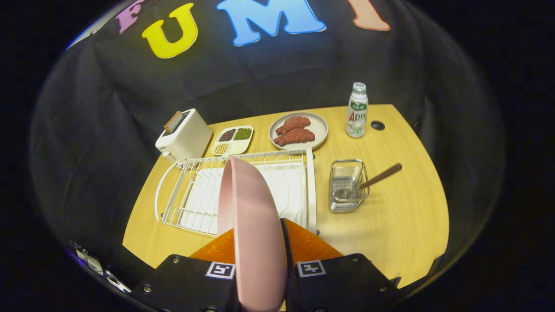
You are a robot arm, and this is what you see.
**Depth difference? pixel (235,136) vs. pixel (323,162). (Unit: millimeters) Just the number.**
168

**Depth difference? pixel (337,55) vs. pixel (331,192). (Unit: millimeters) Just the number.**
144

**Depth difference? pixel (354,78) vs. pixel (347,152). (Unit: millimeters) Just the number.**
87

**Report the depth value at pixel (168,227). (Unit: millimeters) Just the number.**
381

